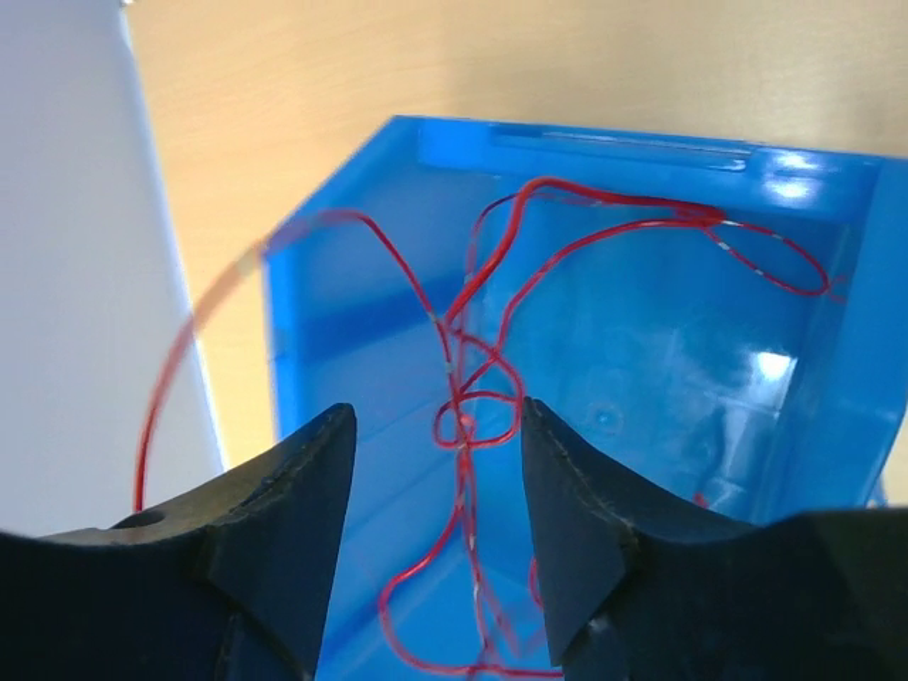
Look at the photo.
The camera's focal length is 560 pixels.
Input: How far past the fingertips, in the pointing direction, is the blue bin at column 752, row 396?
Output: It's 3.6 cm.
Input: How much lateral travel brings the tool tip in line with the blue bin?
Output: Looks like 11.5 cm to the right.
